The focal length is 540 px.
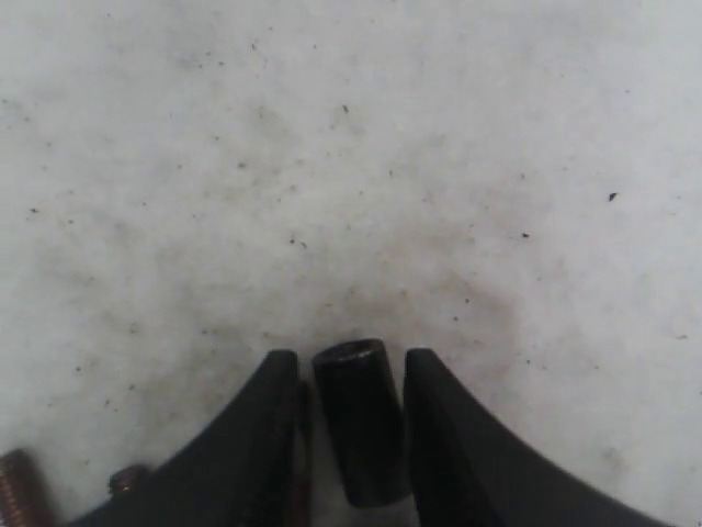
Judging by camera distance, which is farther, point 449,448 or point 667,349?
point 667,349

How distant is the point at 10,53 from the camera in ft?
0.407

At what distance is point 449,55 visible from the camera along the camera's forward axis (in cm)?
13.4

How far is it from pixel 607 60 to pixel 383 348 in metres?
0.093

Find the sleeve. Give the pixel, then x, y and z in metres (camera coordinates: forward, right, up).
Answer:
[360,434], at (0.115, 0.002, -0.042)

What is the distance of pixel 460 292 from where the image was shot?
0.133 metres

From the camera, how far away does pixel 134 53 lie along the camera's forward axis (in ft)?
0.416

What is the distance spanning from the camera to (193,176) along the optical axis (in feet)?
0.417

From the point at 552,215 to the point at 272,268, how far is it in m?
0.071

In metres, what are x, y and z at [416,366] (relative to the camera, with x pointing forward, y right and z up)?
(0.106, 0.013, -0.025)

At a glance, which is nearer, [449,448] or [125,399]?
[449,448]

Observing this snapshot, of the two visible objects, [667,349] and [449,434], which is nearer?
[449,434]

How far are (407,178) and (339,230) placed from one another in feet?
0.069

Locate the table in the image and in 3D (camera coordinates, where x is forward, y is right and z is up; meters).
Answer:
(329, 165), at (0.130, -0.006, 0.018)

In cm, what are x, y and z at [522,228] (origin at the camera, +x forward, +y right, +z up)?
(13.5, 4.3, 0.3)

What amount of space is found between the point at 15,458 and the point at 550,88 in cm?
15.1

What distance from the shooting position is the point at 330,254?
0.130 metres

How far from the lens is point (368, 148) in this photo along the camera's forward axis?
13.1 centimetres

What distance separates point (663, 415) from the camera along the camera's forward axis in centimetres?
13.7
